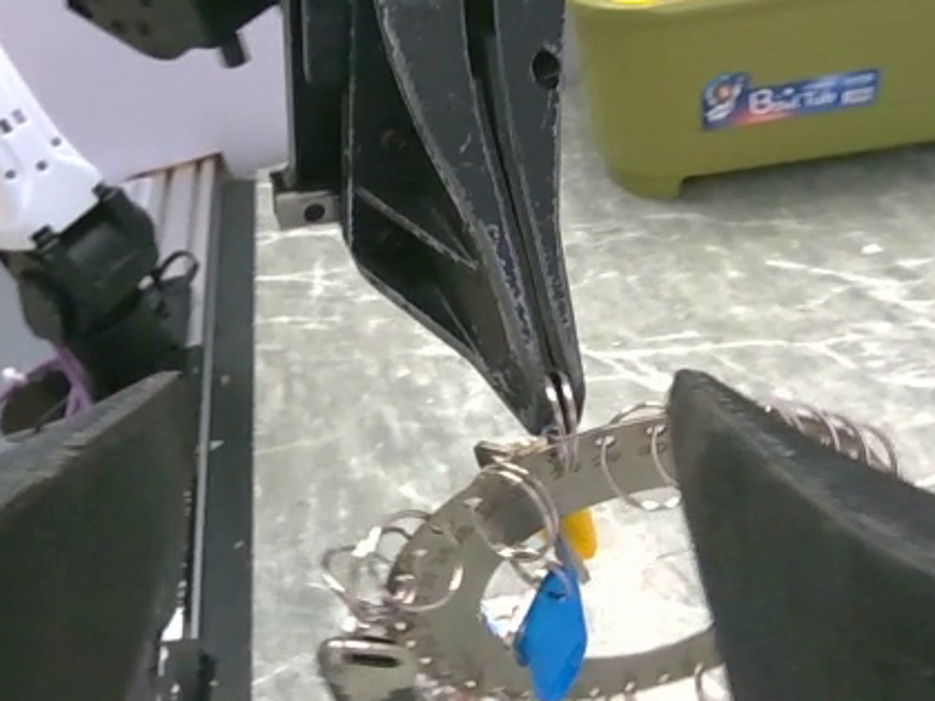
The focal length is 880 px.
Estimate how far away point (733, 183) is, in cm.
67.6
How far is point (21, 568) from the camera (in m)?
0.092
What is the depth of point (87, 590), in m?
0.108
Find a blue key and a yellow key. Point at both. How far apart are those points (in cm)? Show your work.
Blue key: at (553, 639), depth ≈ 19.5 cm
Yellow key: at (582, 535), depth ≈ 20.1 cm
Offset across the image ≈ 2.3 cm
Depth offset = 20.1 - 19.5 = 0.6 cm
Total distance = √(offset across the image² + depth offset²) = √(2.3² + 0.6²) = 2.4 cm
